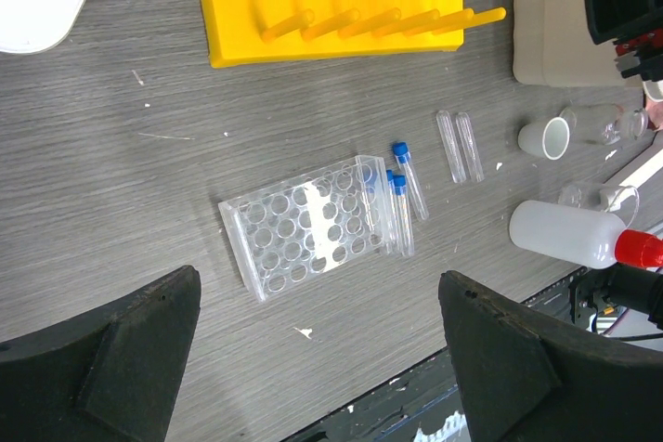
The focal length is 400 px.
Which is farther from the tips of the gripper's fingers, the yellow rack at <260, 30> or the white squeeze bottle? -> the white squeeze bottle
which direction should the gripper slide sideways so it gets farther from the tiny white cup? -> left
With respect to the yellow rack at <260, 30>, where is the tiny white cup in depth from the camera: farther or closer? -> farther
To head to the tiny white cup, should the white squeeze bottle move down or up in the image? -> up
